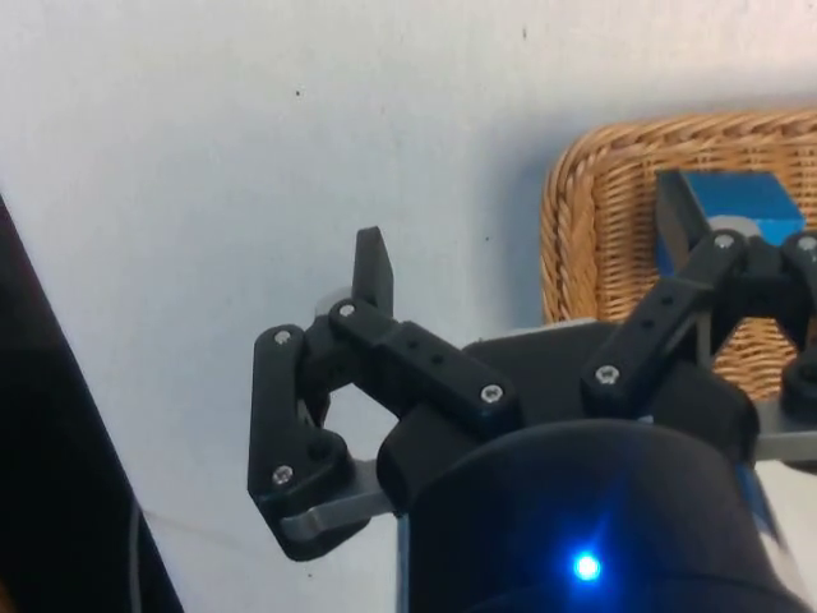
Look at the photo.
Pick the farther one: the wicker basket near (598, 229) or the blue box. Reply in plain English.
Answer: The more distant is the wicker basket.
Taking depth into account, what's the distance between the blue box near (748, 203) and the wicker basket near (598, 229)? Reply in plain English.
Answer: 8.0 cm or so.
